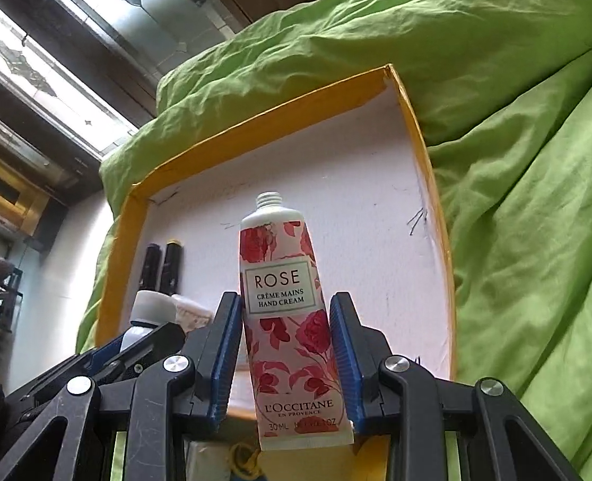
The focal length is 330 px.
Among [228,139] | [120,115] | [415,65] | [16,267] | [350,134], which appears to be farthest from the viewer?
[16,267]

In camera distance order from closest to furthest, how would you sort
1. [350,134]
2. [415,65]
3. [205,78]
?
1. [415,65]
2. [350,134]
3. [205,78]

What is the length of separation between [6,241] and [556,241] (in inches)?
179.14

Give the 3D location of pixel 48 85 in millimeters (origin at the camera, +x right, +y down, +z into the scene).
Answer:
(-1229, -755, 1132)

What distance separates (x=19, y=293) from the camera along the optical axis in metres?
2.26

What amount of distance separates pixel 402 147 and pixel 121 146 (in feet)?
1.21

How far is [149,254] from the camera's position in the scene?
0.32 meters

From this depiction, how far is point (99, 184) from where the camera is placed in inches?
75.97

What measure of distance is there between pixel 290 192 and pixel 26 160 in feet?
8.32

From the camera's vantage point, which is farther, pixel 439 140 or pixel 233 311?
pixel 439 140

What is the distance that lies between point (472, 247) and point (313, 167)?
13.9 cm

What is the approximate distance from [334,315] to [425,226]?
11.5 centimetres

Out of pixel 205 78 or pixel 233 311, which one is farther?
pixel 205 78

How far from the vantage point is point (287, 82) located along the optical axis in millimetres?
267

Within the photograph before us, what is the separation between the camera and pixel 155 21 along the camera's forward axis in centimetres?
87.8

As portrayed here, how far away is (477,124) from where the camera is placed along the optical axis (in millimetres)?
195

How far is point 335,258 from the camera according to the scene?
222 mm

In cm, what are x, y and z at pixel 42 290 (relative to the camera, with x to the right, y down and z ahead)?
(-193.5, 41.8, 193.0)

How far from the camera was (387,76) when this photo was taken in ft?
0.70

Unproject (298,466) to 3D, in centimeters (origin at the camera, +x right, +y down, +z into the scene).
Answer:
(0.3, 13.4, 15.9)

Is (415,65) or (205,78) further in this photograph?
(205,78)

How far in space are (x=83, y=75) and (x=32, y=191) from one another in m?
1.70

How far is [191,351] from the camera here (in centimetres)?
8.7
